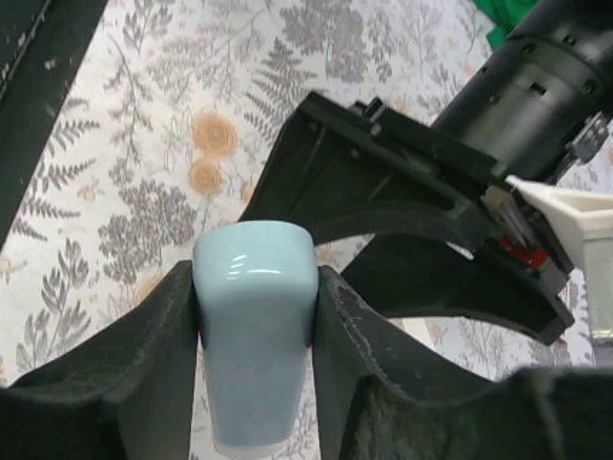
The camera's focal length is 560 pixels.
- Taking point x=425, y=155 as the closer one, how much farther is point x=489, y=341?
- About 30.5 cm
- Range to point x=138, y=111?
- About 41.5 cm
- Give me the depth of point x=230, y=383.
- About 14.4 cm
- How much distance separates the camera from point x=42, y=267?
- About 33.9 cm
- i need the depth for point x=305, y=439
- About 39.6 cm
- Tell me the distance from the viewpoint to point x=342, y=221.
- About 21.6 cm
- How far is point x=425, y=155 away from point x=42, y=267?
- About 24.8 cm
